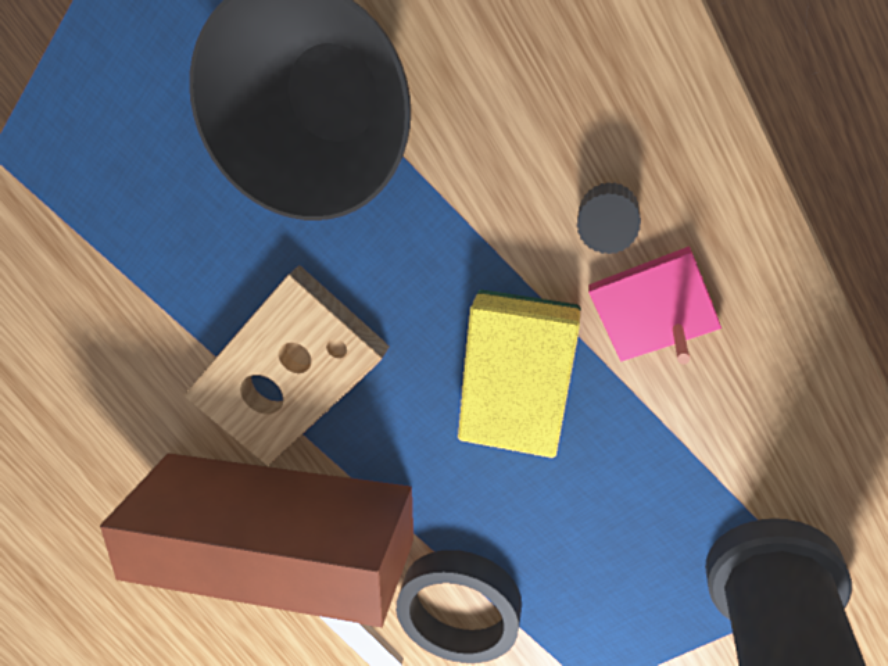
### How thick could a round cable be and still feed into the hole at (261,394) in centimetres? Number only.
3.3

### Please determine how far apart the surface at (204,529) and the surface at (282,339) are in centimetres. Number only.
14.5

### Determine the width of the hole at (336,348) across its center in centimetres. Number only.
1.5

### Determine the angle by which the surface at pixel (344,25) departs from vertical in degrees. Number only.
39

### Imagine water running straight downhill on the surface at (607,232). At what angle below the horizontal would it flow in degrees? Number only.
0

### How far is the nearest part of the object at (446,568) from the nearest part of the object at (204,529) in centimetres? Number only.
1.7

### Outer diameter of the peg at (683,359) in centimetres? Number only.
0.7

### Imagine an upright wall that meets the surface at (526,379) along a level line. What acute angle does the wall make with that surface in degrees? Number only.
90

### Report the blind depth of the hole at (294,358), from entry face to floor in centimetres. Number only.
1.3

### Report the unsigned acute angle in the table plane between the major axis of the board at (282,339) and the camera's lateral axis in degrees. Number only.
48

